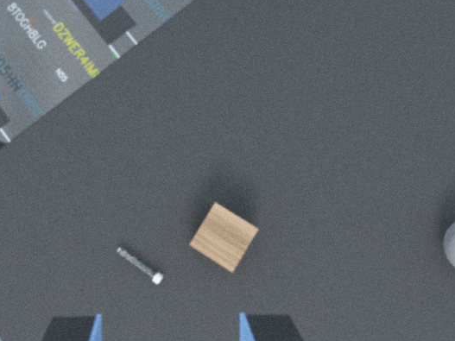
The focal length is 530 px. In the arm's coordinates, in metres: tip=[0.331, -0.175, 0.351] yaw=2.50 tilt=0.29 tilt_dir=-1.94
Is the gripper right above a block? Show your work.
Block: at (224, 236)
Spot straight below the gripper: (193, 272)
Offset right in the picture ≈ 0.022 m
Offset up in the picture ≈ 0.025 m
Picture right, in the arm's axes = (cos(yaw), sin(yaw)) = (cos(2.50), sin(2.50)) = (-0.801, 0.598)
Picture up, in the arm's axes = (-sin(yaw), cos(yaw)) = (-0.598, -0.801)
Move = offset right × picture right + offset up × picture up = 0.022 × (-0.801, 0.598) + 0.025 × (-0.598, -0.801) = (-0.033, -0.007) m
New position = tip + move = (0.331, -0.175) + (-0.033, -0.007) = (0.298, -0.182) m
Distance to move = √((-0.033)² + (-0.007)²) = 0.034 m
Lined up (within 0.02 m)? 0.034 ≥ 0.02, so no
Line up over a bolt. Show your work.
Bolt: at (141, 265)
Spot straight below the gripper: (193, 272)
Offset right in the picture ≈ -0.038 m
Offset up in the picture ≈ 0.005 m
Picture right, in the arm's axes = (cos(yaw), sin(yaw)) = (cos(2.50), sin(2.50)) = (-0.801, 0.598)
Picture up, in the arm's axes = (-sin(yaw), cos(yaw)) = (-0.598, -0.801)
Move = offset right × picture right + offset up × picture up = -0.038 × (-0.801, 0.598) + 0.005 × (-0.598, -0.801) = (0.027, -0.027) m
New position = tip + move = (0.331, -0.175) + (0.027, -0.027) = (0.358, -0.202) m
Distance to move = √(0.027² + (-0.027)²) = 0.038 m
Lined up already (within 0.02 m)? 0.038 ≥ 0.02, so no
